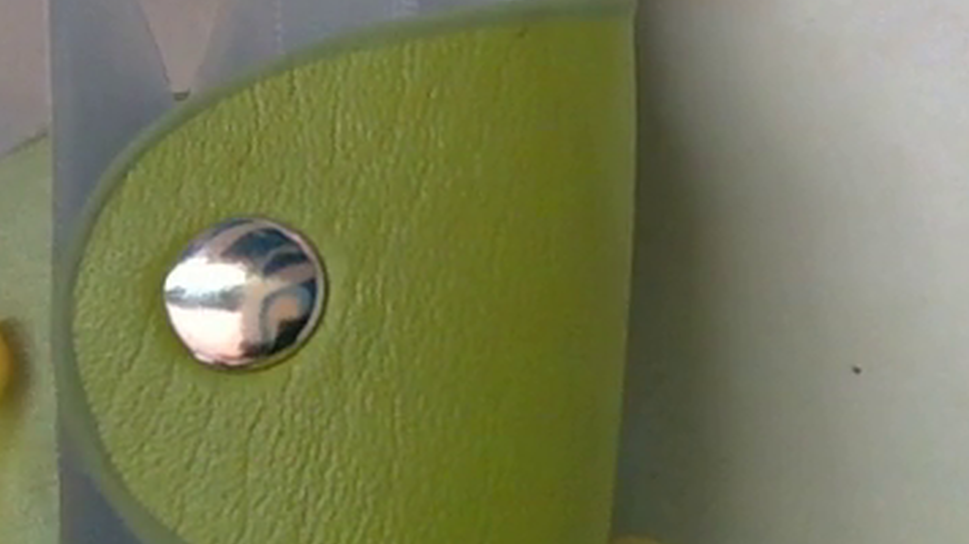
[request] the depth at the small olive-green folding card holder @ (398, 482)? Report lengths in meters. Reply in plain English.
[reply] Looks like 0.070 m.
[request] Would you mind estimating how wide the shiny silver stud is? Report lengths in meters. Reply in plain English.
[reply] It's about 0.011 m across.
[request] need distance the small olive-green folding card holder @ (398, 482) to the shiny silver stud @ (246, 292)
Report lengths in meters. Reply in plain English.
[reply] Just about 0.016 m.
